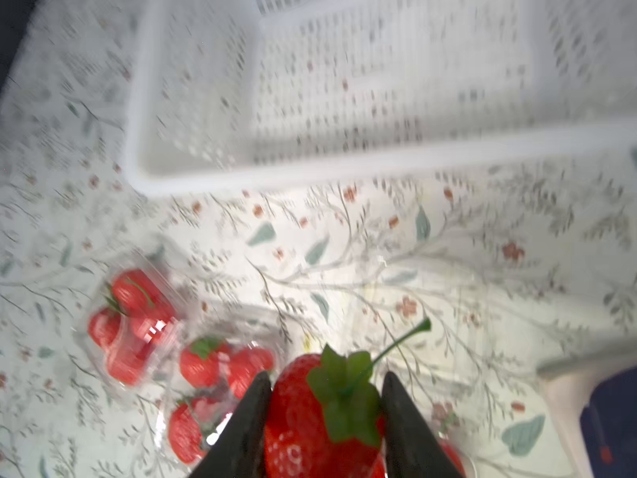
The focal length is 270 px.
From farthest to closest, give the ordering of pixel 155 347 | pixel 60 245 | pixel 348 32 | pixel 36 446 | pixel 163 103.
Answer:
1. pixel 60 245
2. pixel 36 446
3. pixel 348 32
4. pixel 155 347
5. pixel 163 103

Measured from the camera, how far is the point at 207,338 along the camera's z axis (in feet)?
0.767

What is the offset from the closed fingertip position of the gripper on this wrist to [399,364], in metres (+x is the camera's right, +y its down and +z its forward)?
(0.060, 0.044, 0.117)

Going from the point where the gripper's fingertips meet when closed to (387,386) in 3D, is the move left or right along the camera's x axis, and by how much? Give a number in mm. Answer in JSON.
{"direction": "right", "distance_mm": 18}

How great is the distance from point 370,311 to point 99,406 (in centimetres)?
30.1

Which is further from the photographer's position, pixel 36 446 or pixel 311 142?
pixel 36 446

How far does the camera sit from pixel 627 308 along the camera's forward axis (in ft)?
0.576

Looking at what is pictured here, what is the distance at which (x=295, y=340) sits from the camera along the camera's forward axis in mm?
242

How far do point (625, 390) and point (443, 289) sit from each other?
0.110m

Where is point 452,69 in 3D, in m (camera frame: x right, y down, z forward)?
(0.124, -0.146, 0.240)

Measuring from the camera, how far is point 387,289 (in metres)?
0.226

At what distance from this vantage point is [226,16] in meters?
0.278

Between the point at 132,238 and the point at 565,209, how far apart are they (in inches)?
16.84

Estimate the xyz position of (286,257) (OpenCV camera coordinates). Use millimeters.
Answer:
(-30, 16, 261)

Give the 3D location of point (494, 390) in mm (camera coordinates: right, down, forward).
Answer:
(128, 103, 190)

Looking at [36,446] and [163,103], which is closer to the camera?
[163,103]

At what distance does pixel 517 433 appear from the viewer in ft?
0.598

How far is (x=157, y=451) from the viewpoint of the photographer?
263mm

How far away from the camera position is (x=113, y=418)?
28.5cm

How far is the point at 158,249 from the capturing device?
1.020ft

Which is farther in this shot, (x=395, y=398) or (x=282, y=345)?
(x=282, y=345)

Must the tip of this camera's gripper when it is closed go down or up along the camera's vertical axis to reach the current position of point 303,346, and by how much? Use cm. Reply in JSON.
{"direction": "down", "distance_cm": 3.9}

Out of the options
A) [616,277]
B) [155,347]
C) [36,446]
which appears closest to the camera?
[616,277]

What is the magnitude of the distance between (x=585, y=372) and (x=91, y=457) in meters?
0.437

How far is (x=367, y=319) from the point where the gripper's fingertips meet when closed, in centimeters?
13.7

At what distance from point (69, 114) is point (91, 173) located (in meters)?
0.120

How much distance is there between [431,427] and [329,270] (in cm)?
13.6
